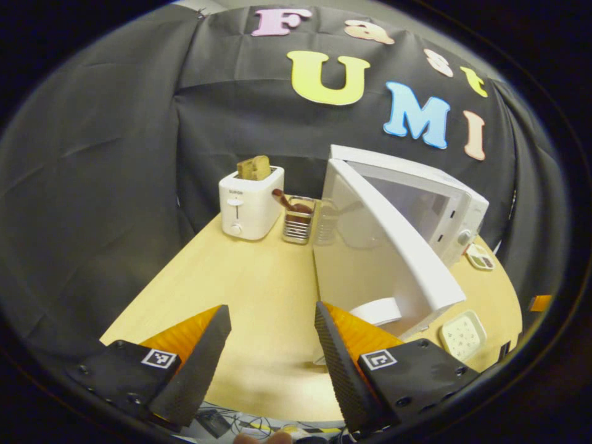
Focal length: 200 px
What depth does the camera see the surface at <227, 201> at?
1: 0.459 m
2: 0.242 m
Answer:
1
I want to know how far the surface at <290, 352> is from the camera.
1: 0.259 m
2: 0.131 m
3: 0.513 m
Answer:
1
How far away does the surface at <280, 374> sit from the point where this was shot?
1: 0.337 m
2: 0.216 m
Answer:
2
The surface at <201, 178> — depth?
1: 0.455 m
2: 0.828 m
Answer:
2
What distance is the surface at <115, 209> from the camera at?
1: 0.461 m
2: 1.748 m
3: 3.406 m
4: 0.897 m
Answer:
1
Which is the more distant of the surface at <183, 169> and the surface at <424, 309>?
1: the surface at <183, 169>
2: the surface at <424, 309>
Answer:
1
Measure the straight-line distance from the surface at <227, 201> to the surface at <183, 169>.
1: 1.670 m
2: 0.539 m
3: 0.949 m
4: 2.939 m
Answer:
2
